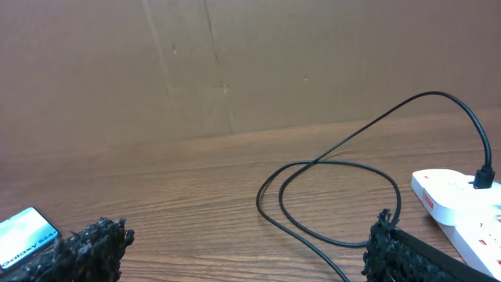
Q1. whats the distance gripper tips -> the socket at (456, 198)
Measure in inches. Use a full sentence.
A1. The gap from the gripper tips to the socket at (456, 198) is around 10.7 in.

